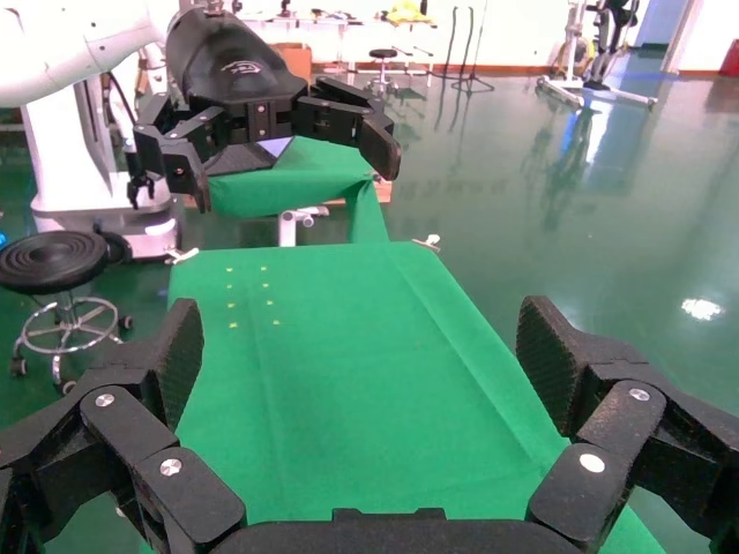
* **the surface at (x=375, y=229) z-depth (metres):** 1.51
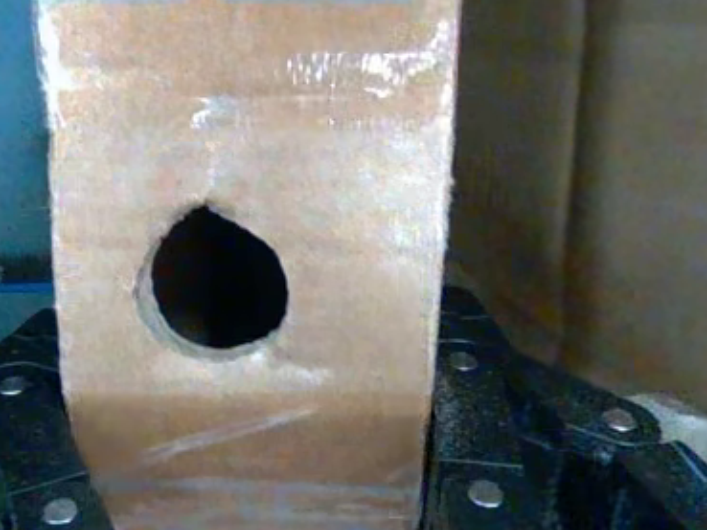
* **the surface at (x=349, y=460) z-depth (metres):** 0.11
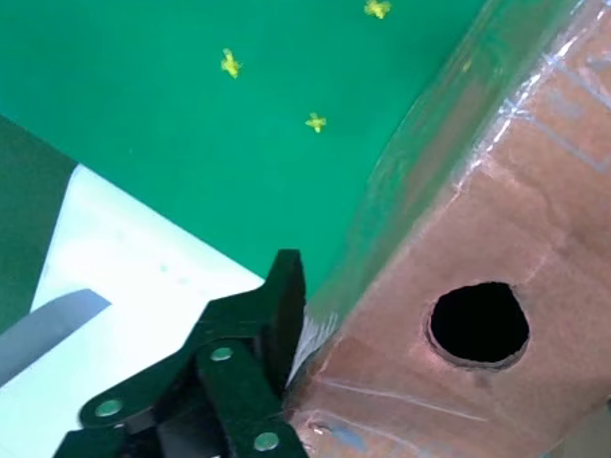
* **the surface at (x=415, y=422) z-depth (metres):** 0.12
